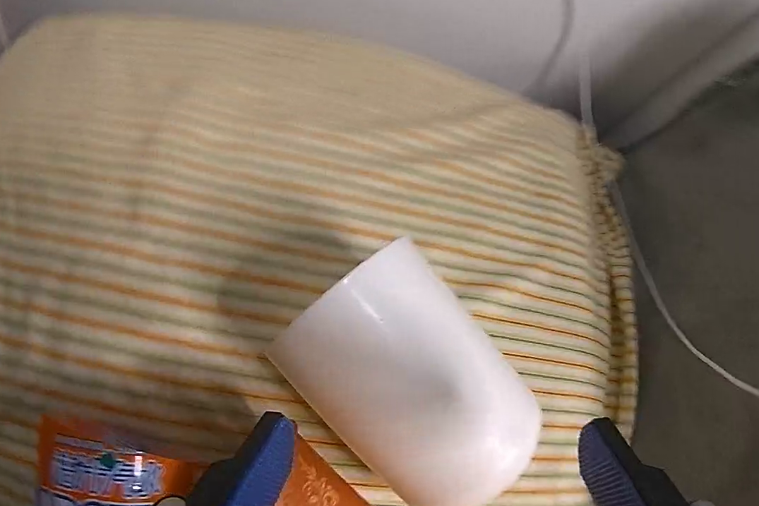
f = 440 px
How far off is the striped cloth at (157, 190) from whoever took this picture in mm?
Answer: The depth of the striped cloth at (157, 190) is 172 mm.
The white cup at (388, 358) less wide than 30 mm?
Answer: no
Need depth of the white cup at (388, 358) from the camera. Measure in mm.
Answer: The distance from the camera to the white cup at (388, 358) comes out to 131 mm.
